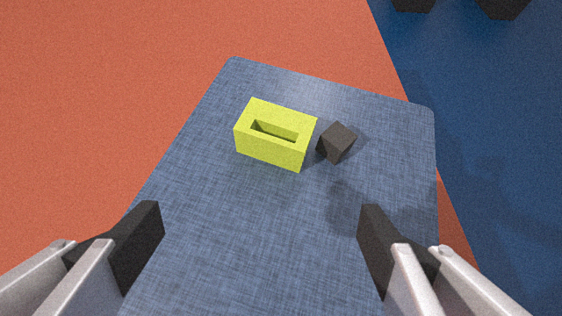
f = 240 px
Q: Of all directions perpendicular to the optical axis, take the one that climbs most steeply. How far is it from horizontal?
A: Approximately 31°
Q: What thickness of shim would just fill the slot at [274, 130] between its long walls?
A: Approximately 16 mm
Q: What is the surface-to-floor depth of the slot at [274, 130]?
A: Approximately 22 mm
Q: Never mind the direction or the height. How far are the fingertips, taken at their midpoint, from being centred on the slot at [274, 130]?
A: Approximately 132 mm
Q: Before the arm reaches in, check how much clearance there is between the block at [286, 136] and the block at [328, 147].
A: Approximately 9 mm
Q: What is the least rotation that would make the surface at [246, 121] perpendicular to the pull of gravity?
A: Approximately 1°
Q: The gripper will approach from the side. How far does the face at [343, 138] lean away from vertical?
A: Approximately 90°
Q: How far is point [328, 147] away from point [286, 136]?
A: Approximately 55 mm
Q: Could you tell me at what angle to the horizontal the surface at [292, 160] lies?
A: Approximately 90°
